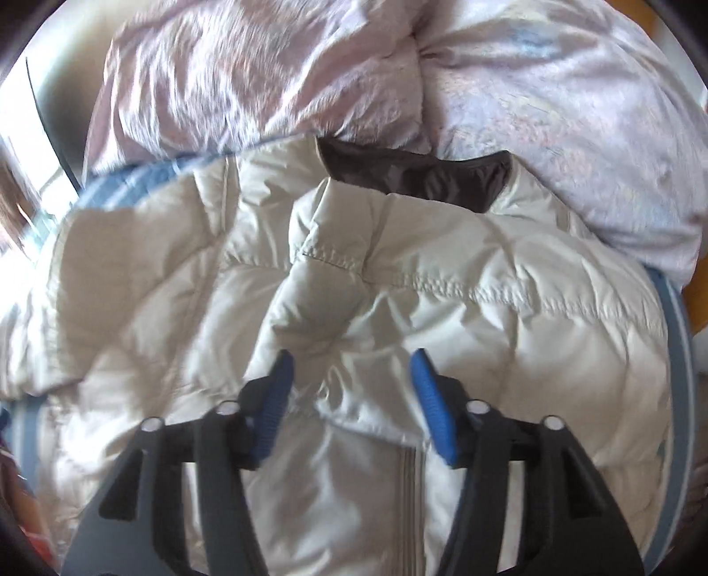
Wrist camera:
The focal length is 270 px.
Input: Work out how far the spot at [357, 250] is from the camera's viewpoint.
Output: About 152 mm
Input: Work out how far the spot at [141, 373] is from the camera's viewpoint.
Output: About 135 mm
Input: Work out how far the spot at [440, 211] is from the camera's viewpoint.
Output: About 179 mm
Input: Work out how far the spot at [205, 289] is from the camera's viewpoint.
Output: About 174 mm
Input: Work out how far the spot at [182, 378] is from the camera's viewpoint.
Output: About 140 mm
